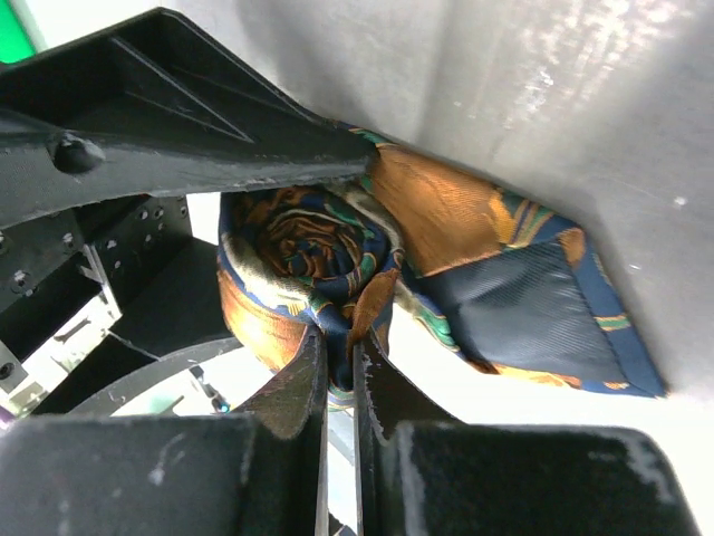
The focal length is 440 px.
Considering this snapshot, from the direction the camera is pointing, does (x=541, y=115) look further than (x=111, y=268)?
No

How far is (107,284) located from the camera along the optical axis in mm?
162

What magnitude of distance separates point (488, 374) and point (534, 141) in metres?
0.094

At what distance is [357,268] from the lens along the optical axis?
0.136m

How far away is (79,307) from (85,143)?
0.089 m

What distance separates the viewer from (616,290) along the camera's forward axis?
4.36 inches

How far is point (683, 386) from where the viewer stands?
114 mm

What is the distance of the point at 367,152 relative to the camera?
12.7cm

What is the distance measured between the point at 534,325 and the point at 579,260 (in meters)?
0.028

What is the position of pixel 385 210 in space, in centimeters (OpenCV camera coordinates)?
(1.0, -2.0, 14.6)

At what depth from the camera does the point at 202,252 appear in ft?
0.648

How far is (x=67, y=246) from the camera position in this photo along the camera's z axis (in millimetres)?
141

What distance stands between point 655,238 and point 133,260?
0.171 metres

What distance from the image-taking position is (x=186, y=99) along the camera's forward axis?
118 millimetres

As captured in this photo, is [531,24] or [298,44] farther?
[298,44]

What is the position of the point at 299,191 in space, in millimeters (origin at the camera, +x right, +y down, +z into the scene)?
(-20, -27, 150)

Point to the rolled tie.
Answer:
(306,251)
